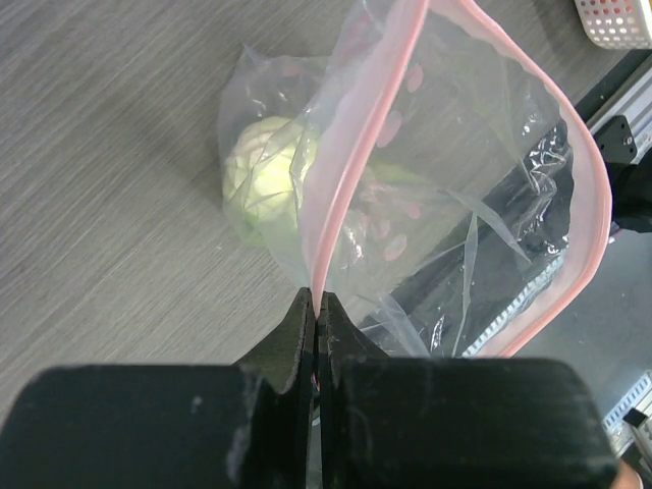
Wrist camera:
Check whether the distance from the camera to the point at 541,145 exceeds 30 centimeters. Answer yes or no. yes
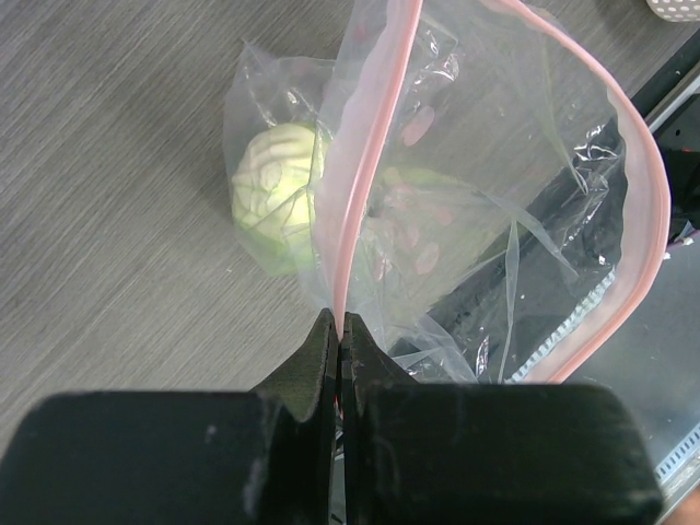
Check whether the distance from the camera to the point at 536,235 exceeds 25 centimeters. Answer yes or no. yes
